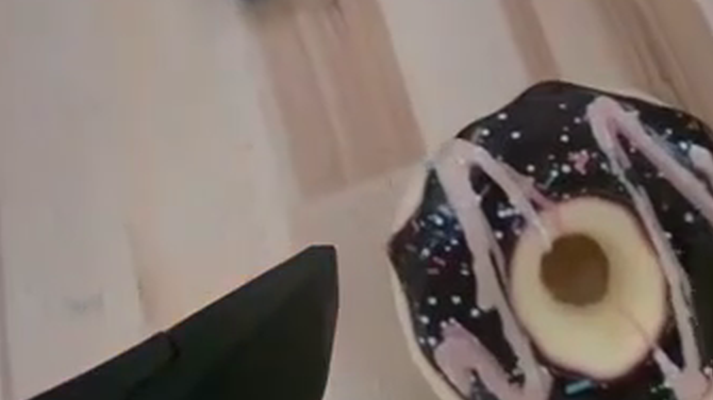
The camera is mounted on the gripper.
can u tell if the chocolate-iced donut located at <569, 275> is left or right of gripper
Right.

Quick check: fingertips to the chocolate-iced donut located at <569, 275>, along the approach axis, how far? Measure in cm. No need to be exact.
3 cm.

